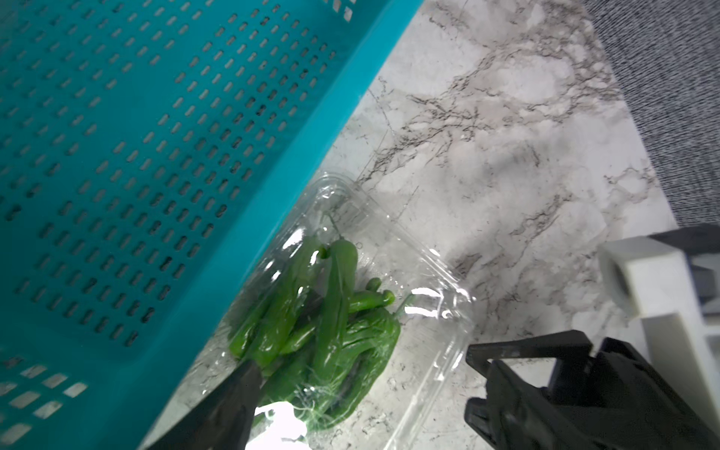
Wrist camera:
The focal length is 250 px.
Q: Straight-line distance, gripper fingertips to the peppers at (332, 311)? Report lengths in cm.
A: 5.5 cm.
